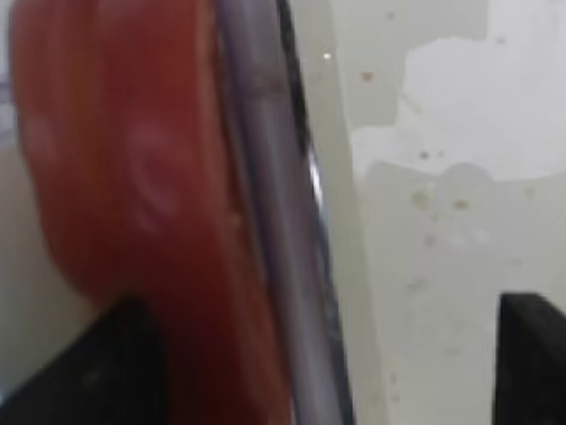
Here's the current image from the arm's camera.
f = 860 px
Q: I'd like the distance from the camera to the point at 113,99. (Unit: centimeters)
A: about 11 cm
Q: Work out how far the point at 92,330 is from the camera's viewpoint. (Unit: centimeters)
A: about 11 cm
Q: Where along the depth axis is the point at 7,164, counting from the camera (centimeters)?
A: about 12 cm
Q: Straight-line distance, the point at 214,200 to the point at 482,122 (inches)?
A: about 3 in
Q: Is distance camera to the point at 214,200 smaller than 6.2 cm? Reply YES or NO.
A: NO
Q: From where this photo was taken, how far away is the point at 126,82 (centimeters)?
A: about 11 cm
